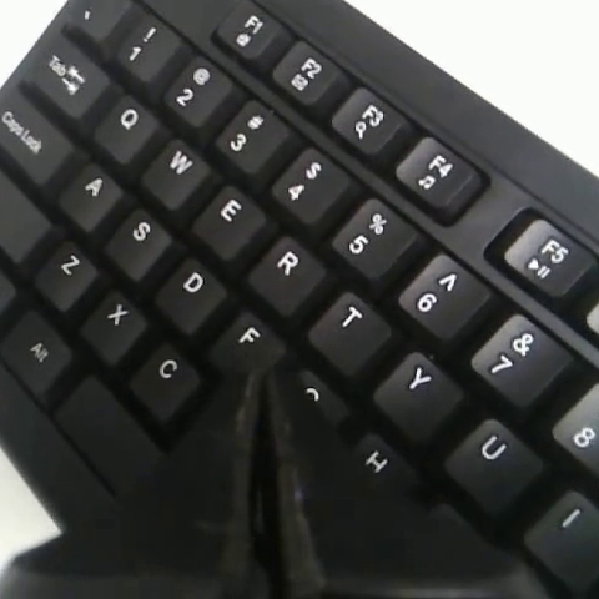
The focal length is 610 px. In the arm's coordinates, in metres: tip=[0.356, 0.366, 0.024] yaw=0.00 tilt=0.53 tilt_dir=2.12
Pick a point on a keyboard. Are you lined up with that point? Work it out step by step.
Keyboard: pixel (202, 190)
Spot straight below the gripper: (283, 432)
Offset right in the image ≈ -0.022 m
Offset up in the image ≈ 0.056 m
Image right, in the arm's axes = (cos(yaw), sin(yaw)) = (cos(0.00), sin(0.00)) = (1.000, 0.000)
Image up, in the arm's axes = (-sin(yaw), cos(yaw)) = (0.000, 1.000)
Move = offset right × image right + offset up × image up = -0.022 × (1.000, 0.000) + 0.056 × (0.000, 1.000) = (-0.022, 0.056) m
New position = tip + move = (0.356, 0.366) + (-0.022, 0.056) = (0.334, 0.422) m
Distance to move = √((-0.022)² + 0.056²) = 0.060 m
Lined up (within 0.02 m)? 0.060 ≥ 0.02, so no
